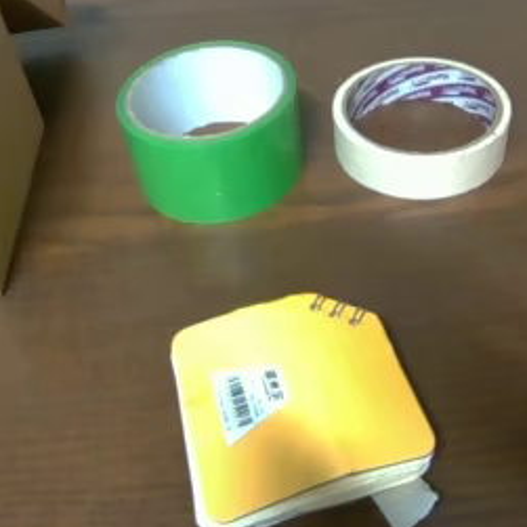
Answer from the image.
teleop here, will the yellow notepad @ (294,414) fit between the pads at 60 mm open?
No.
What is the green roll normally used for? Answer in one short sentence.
It is tape used for sealing or sticking things together.
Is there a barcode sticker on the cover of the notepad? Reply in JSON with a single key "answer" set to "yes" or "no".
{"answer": "yes"}
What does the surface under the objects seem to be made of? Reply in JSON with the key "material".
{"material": "wood"}
